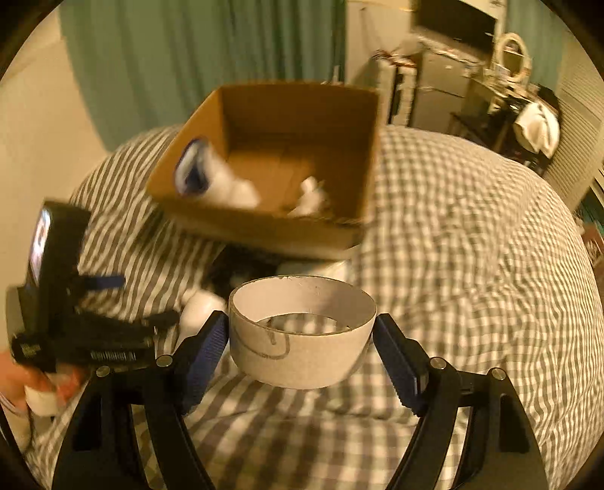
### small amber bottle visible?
no

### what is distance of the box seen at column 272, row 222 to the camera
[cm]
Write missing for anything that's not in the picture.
The depth is 18.4 cm.

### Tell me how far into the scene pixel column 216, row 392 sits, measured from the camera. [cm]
Pixel column 216, row 392 sits about 14.6 cm away.

